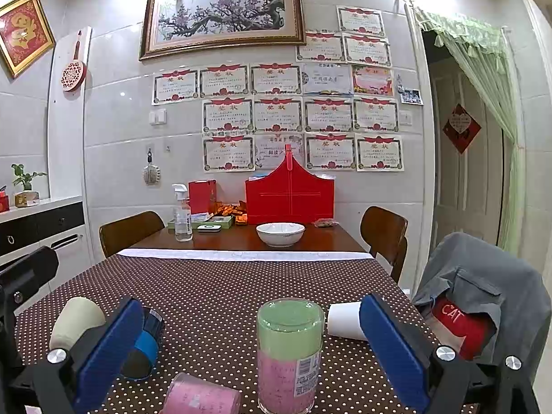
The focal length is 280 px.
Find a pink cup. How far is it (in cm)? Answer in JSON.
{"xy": [198, 406], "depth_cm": 22.4}
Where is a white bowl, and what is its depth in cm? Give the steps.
Position in the image: (280, 235)
Edges: (258, 234), (302, 234)
Size in the image = 302 - 258 = 44 px
True size ≈ 14.8 cm
Depth = focal length * true size / size in the image = 280 * 14.8 / 44 = 94.2 cm
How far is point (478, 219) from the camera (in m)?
1.684
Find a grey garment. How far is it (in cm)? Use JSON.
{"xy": [481, 278], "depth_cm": 51.1}
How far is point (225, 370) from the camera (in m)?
0.350
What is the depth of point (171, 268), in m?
0.747
